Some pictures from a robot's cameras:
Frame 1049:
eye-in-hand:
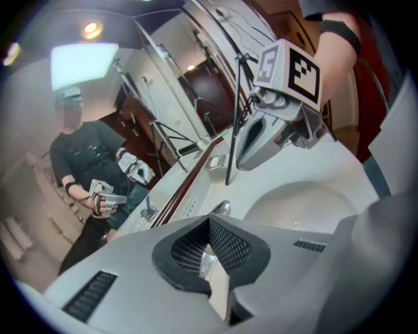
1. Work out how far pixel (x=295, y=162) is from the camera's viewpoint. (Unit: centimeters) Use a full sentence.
From the viewpoint of this photo, pixel (x=295, y=162) is 30.3 centimeters away.
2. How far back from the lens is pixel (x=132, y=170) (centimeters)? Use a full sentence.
The distance between the lens and pixel (x=132, y=170) is 42.0 centimeters.
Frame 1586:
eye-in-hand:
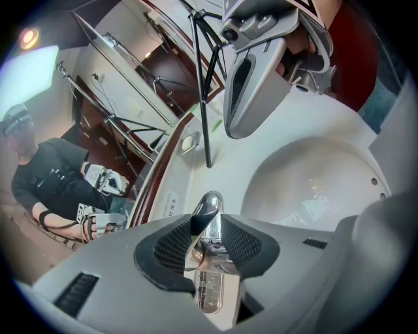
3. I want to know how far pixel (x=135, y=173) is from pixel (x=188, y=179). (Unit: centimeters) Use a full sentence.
In the real scene, pixel (x=135, y=173) and pixel (x=188, y=179) are separated by 60.1 centimeters, point to point.
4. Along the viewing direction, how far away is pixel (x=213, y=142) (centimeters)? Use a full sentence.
The depth of pixel (x=213, y=142) is 40.1 centimeters.
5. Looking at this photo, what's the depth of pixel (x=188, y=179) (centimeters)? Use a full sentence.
The z-distance from the camera to pixel (x=188, y=179) is 33.2 centimeters.
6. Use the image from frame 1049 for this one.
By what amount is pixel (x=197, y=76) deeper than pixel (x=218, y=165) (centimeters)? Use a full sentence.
How much farther pixel (x=197, y=76) is than pixel (x=218, y=165) from the camera: 21.8 centimeters.
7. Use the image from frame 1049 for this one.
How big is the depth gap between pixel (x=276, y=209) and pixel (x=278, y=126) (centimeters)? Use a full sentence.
The camera's distance to pixel (x=276, y=209) is greater than its distance to pixel (x=278, y=126) by 12.5 centimeters.
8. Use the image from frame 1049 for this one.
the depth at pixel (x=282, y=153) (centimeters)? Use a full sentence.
Pixel (x=282, y=153) lies at roughly 37.9 centimeters from the camera.
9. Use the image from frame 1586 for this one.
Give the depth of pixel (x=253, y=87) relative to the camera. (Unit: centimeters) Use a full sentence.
Pixel (x=253, y=87) is at a depth of 6.2 centimeters.
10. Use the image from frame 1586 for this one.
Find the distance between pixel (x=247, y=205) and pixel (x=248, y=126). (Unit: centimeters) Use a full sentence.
The Euclidean distance from pixel (x=247, y=205) to pixel (x=248, y=126) measures 16.5 centimeters.
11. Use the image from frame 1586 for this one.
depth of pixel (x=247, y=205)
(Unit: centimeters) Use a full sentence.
Looking through the camera, pixel (x=247, y=205) is about 18.8 centimeters away.
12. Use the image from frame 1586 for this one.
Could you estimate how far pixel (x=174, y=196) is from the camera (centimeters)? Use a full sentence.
Along the camera's viewing axis, pixel (x=174, y=196) is 25.8 centimeters out.
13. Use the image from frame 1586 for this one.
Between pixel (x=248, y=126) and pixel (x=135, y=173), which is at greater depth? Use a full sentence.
Depth comparison of pixel (x=248, y=126) and pixel (x=135, y=173): the farther is pixel (x=135, y=173).
